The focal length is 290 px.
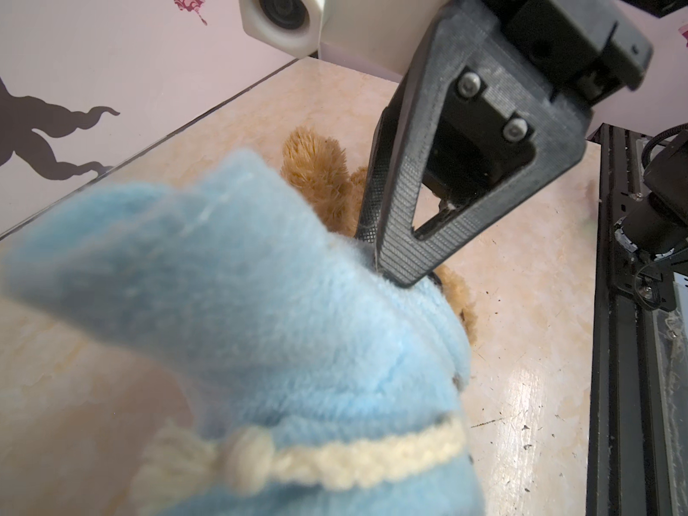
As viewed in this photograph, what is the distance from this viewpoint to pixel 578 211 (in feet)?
1.35

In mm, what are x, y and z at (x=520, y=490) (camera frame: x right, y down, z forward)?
(153, 186, 240)

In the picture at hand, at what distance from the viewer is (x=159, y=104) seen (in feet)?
1.81

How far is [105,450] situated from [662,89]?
0.93 meters

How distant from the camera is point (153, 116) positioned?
55.2cm

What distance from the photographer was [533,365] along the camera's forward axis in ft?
0.96

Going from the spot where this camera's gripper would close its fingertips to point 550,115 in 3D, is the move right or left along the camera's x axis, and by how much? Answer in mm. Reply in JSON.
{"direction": "right", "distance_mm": 60}

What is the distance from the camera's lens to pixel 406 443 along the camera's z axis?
0.216ft

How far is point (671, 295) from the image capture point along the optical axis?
316 millimetres

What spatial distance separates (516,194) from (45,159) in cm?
62.1

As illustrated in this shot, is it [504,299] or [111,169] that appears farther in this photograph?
[111,169]

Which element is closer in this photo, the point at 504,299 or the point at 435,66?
the point at 435,66

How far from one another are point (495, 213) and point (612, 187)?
0.52 metres

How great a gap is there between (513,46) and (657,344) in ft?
1.29

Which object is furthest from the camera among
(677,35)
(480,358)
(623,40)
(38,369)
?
(677,35)

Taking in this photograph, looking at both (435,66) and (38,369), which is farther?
(38,369)

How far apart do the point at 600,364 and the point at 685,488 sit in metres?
0.10

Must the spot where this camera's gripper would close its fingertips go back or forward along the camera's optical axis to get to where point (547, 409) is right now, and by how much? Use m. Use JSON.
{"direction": "forward", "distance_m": 0.175}

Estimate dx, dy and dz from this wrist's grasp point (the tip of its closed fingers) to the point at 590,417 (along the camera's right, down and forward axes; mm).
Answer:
(233, 100, 168)

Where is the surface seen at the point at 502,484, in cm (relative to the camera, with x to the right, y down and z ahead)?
(13.8, 18.3, 24.3)

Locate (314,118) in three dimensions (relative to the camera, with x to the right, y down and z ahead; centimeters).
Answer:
(-5.5, -26.1, 57.3)

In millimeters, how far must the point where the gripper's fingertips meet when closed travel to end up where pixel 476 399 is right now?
238

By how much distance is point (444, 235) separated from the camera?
94 mm

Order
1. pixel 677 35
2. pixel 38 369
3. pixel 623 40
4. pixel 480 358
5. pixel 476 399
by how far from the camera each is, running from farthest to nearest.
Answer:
pixel 677 35 → pixel 38 369 → pixel 480 358 → pixel 476 399 → pixel 623 40

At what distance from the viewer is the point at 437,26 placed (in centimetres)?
8.5

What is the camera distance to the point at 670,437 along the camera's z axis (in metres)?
0.25

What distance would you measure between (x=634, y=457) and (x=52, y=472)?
0.51m
